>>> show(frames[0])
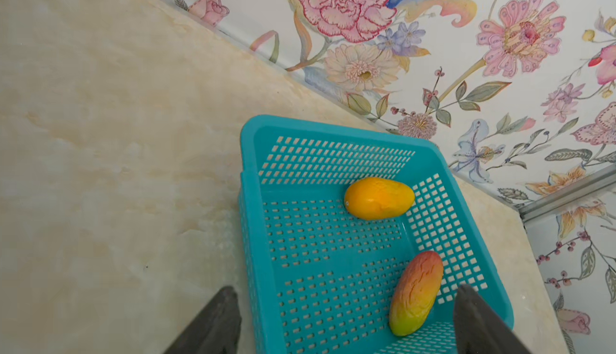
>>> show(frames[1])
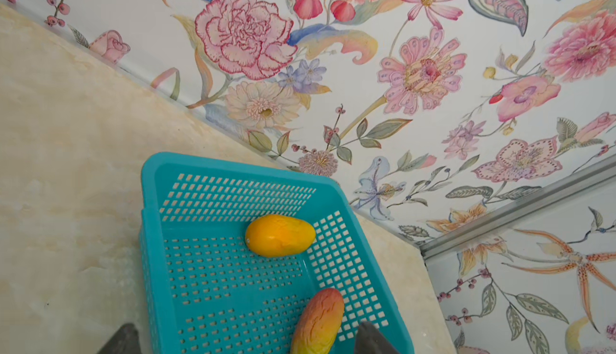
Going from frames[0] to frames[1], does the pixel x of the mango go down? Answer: yes
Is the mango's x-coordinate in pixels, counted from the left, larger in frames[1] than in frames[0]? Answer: no
